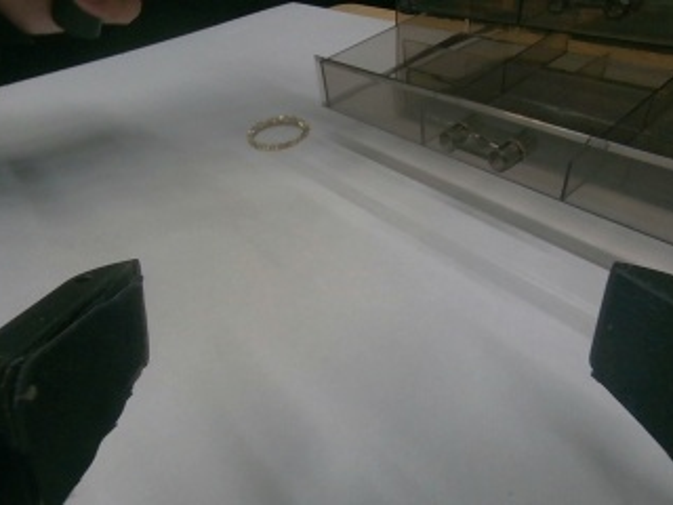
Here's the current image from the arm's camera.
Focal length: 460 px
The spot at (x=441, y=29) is 2.4 inches above the table.
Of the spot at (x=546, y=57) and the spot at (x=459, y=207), the spot at (x=546, y=57) is higher.
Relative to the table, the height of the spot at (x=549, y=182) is 1.5 inches.
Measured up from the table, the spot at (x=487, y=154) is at 1.7 inches.
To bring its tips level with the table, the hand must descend 2.6 inches.
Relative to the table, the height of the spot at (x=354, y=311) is 0.0 inches.
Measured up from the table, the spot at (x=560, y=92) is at 1.7 inches.
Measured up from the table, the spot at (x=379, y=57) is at 1.9 inches.
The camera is 5.7 inches above the table.
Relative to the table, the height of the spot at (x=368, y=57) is 2.0 inches.
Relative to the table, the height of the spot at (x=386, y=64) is 1.8 inches.
